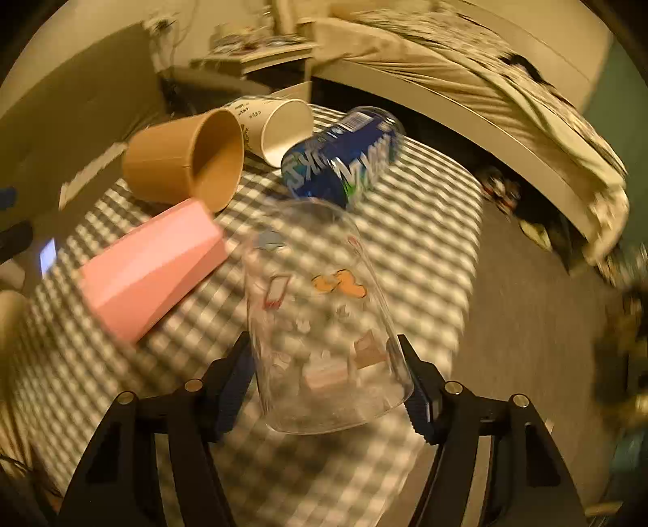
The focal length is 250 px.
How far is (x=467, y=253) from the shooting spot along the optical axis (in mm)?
206

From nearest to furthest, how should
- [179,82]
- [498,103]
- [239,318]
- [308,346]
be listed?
1. [308,346]
2. [239,318]
3. [179,82]
4. [498,103]

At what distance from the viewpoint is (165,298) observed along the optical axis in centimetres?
13.0

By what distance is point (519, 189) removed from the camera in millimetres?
968

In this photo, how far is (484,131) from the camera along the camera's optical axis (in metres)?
0.812

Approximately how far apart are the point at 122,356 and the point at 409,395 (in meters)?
0.193

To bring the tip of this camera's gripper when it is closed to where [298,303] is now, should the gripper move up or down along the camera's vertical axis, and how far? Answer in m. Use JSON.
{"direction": "up", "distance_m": 0.024}

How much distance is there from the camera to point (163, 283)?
126 mm

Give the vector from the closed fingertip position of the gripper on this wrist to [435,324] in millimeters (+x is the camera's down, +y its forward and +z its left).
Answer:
(2, 42, -82)

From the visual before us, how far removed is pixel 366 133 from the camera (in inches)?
6.91

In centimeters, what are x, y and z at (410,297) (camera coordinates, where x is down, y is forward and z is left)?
(1.9, 18.0, -6.5)

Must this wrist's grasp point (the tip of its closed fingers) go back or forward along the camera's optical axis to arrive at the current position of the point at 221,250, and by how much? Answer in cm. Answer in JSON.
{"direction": "forward", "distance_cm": 2.9}

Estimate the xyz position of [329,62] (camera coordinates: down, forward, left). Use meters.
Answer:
(-1.077, 0.949, -0.031)

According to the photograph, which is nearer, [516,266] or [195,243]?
[195,243]

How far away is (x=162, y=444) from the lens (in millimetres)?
111

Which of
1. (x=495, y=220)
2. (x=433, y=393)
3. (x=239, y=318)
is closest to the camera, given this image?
(x=433, y=393)

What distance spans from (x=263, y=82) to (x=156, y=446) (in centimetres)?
126.6

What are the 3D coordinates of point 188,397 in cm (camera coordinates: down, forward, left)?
(4.2, 6.8, 4.6)

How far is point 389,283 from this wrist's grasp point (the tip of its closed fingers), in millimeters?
79

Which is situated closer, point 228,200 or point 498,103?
point 228,200

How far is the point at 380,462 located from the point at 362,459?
1.3cm

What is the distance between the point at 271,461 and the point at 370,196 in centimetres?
22.9

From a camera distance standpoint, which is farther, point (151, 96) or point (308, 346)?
point (151, 96)

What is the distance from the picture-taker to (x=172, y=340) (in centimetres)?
14.8

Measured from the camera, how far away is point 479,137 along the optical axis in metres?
0.844

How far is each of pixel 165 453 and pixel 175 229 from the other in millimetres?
151

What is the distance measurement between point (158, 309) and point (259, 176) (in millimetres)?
158
